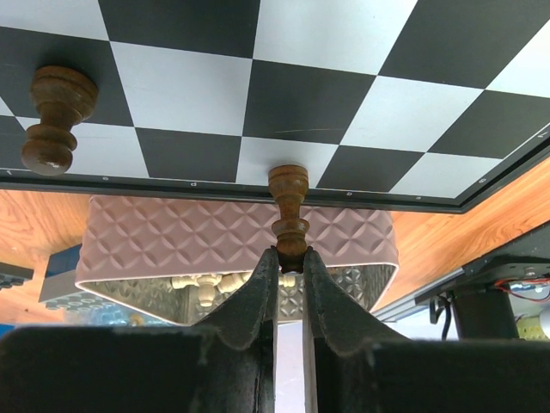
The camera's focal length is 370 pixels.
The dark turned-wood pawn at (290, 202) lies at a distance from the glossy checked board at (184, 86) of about 0.058 m.
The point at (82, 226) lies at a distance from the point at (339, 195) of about 0.182 m.
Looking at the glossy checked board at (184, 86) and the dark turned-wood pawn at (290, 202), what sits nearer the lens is the glossy checked board.
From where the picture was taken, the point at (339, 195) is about 0.174 m away.
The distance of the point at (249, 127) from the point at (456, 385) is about 0.107 m.
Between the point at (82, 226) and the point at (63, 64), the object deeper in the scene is the point at (82, 226).
